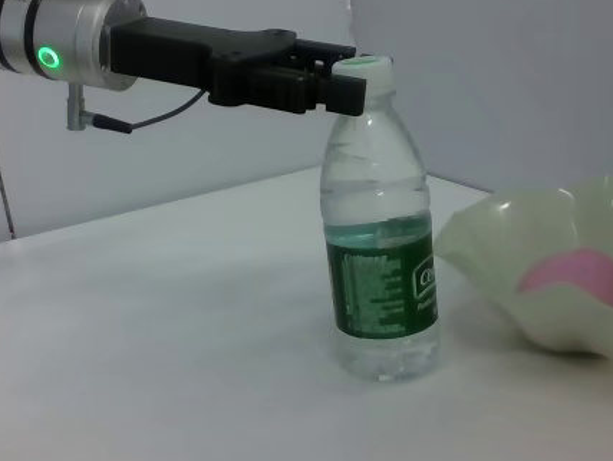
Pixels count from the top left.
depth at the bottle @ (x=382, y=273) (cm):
47
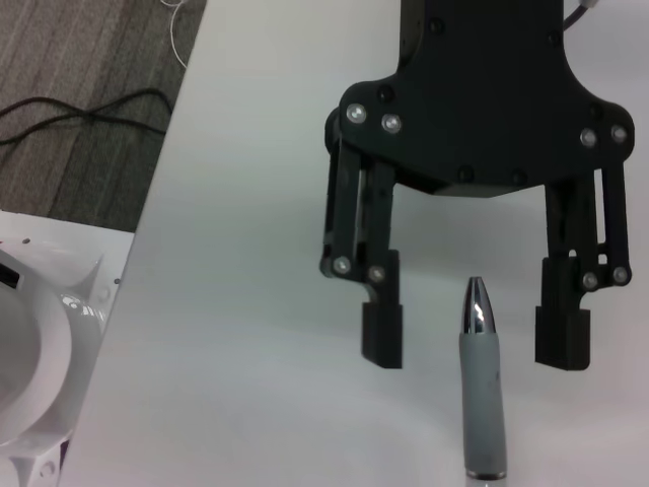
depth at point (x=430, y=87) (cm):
16
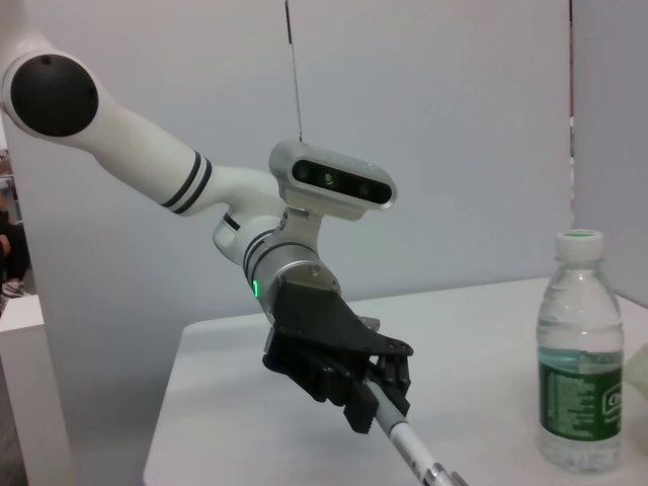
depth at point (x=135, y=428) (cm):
94
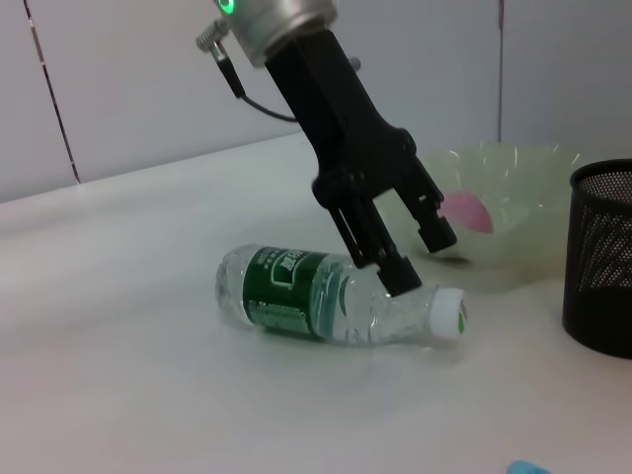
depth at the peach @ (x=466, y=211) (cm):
50
